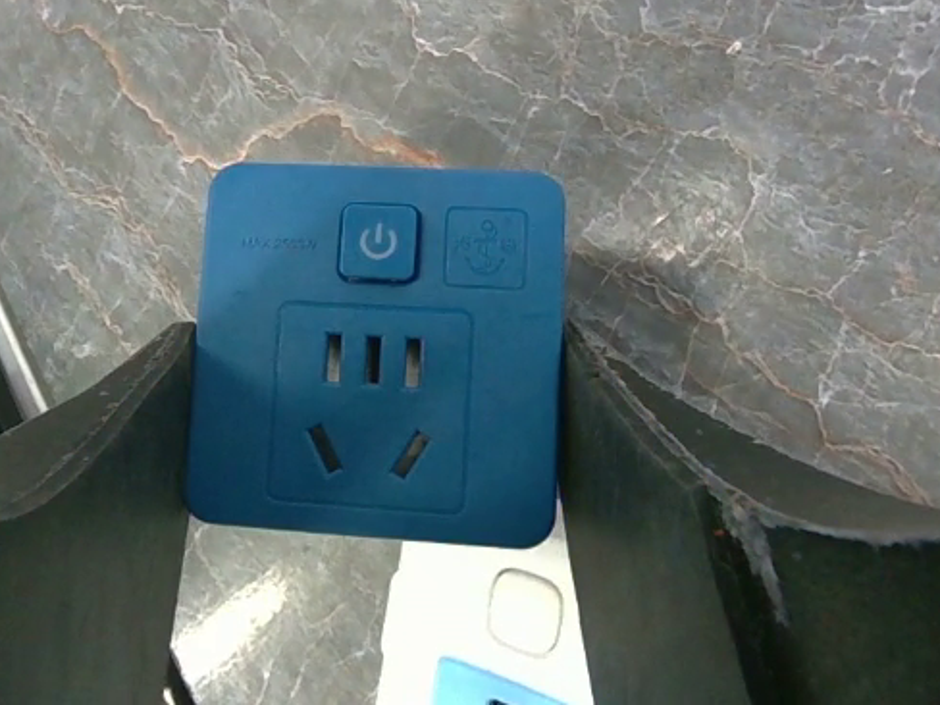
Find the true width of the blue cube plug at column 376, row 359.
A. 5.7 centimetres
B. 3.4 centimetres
A
